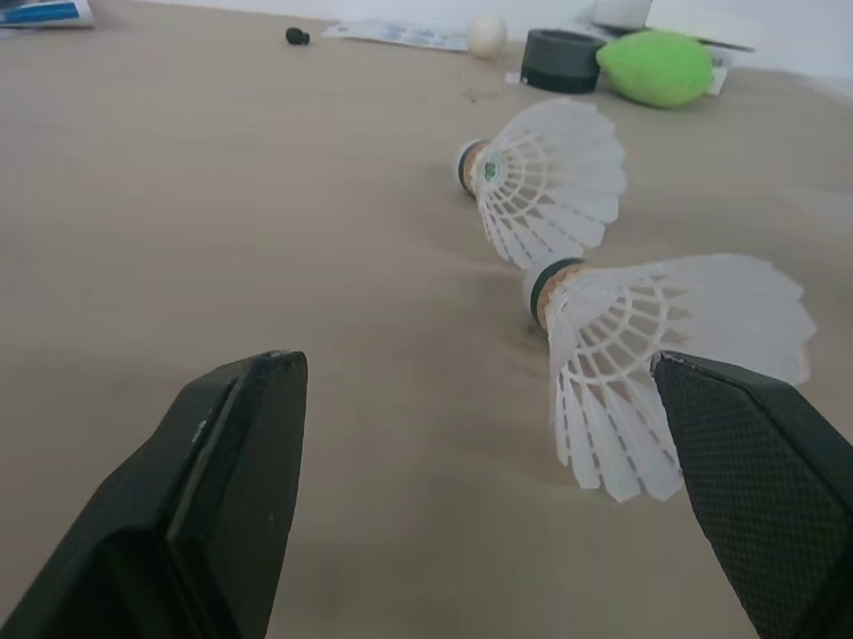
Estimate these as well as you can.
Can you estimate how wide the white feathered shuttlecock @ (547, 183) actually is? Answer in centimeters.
5.8 centimetres.
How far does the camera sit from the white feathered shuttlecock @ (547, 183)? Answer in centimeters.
20.4 centimetres.
